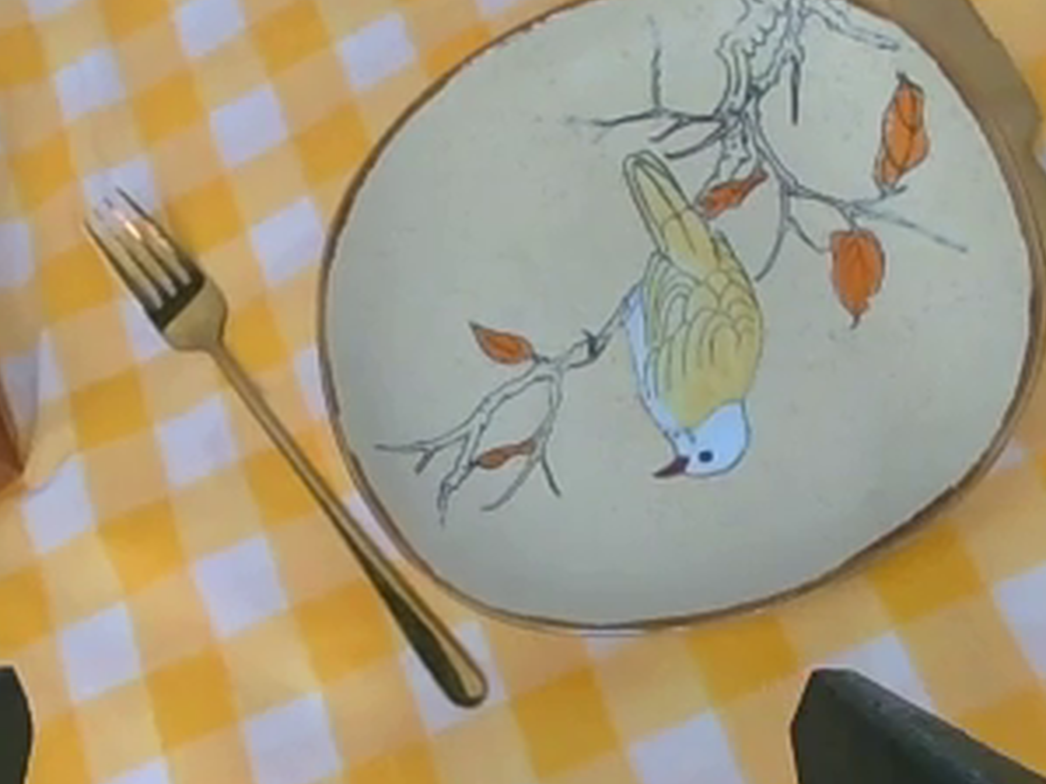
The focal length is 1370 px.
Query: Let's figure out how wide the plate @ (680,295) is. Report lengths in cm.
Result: 19.2 cm
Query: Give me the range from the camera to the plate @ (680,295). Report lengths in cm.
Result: 38.9 cm
